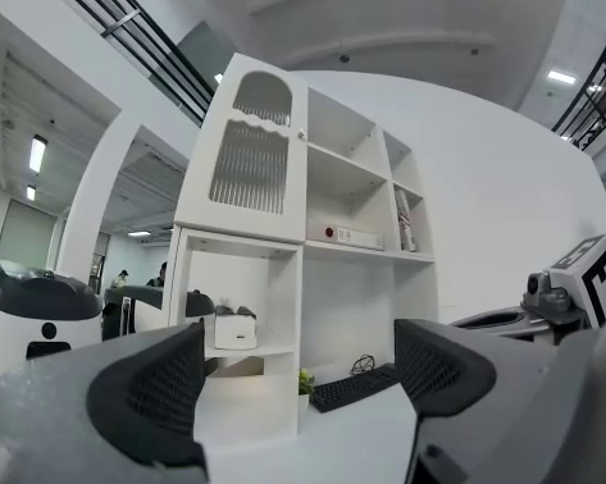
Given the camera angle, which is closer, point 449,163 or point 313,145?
point 313,145

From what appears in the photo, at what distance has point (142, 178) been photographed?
2.234 meters

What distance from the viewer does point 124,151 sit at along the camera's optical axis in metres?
1.084

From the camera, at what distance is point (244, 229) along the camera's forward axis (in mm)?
405

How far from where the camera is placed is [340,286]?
3.660 ft

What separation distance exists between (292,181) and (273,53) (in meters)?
4.609

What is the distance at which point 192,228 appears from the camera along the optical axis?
36.7 centimetres

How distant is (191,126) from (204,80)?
964 millimetres

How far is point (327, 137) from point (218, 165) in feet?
2.200

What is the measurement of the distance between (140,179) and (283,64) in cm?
373.1

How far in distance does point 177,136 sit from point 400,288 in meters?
2.255

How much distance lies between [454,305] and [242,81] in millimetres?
1190

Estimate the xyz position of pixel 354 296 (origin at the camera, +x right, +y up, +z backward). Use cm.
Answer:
(29.5, -31.5, -108.1)

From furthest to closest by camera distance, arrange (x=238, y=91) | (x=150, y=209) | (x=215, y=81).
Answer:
1. (x=150, y=209)
2. (x=215, y=81)
3. (x=238, y=91)

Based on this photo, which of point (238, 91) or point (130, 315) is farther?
point (130, 315)

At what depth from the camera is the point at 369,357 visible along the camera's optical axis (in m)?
0.790

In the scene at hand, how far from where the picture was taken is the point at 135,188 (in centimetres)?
248.0

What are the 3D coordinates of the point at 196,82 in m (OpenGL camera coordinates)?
(-1.388, 2.088, -1.868)

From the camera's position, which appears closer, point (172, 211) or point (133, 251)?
point (172, 211)

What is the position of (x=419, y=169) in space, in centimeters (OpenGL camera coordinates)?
(63.0, 38.4, -91.5)

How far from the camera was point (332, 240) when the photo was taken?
534mm

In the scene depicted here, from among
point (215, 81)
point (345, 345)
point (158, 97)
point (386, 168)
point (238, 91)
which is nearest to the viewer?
point (238, 91)

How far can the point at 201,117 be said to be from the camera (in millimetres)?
2011
